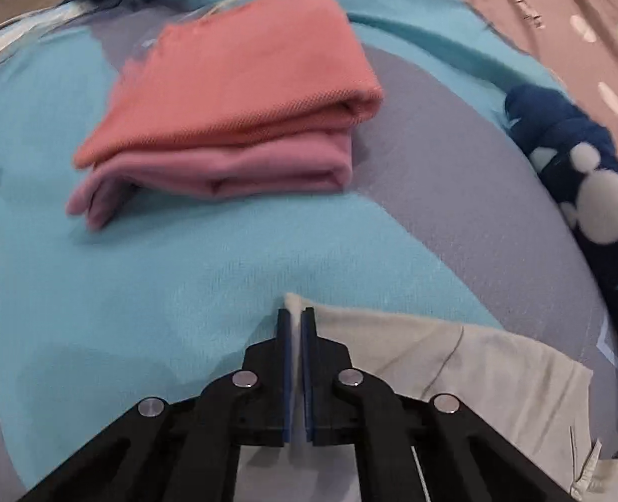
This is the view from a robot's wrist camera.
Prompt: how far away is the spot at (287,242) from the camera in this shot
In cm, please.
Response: around 13.7 cm

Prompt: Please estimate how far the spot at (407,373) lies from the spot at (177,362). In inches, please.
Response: around 3.7 in

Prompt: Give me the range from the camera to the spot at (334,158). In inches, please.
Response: around 5.6 in

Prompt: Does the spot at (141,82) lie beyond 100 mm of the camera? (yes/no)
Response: yes

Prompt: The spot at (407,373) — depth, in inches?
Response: around 4.3 in

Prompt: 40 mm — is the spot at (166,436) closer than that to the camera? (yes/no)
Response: no

